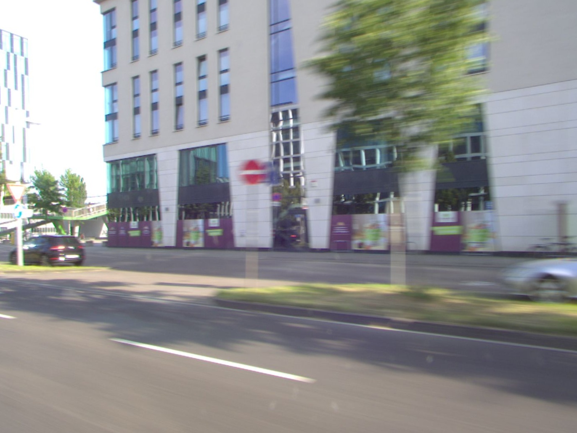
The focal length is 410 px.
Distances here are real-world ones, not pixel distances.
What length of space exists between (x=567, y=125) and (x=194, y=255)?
1910 centimetres

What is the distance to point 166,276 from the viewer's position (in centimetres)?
1441

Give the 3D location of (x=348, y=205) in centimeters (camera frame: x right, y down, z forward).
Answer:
(327, -57, 2294)

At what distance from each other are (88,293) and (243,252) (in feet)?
48.6

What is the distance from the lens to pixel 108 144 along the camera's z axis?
33376 millimetres

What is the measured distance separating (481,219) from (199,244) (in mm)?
17662

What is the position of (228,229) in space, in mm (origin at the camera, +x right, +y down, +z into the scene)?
(-4012, 807, 27184)

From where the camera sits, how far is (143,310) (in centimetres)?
822

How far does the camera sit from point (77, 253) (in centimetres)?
1839

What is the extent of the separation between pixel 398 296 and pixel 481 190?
13.3 metres

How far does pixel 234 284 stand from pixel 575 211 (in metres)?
14.8

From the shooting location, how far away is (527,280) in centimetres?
860

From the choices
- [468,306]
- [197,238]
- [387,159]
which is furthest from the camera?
[197,238]

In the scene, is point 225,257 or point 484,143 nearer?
point 484,143

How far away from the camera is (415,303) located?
25.9 feet

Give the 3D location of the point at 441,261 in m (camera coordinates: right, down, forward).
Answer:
(6.57, 1.86, 17.90)

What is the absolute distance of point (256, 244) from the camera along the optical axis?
25.8 m

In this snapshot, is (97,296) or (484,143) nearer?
(97,296)

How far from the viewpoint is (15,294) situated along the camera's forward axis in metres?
10.2

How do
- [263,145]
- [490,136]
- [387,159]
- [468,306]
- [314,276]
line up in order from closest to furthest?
[468,306] < [314,276] < [490,136] < [387,159] < [263,145]

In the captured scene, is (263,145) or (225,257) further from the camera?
(263,145)

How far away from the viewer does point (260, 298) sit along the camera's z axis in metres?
8.49

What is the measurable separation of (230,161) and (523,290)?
20869 millimetres
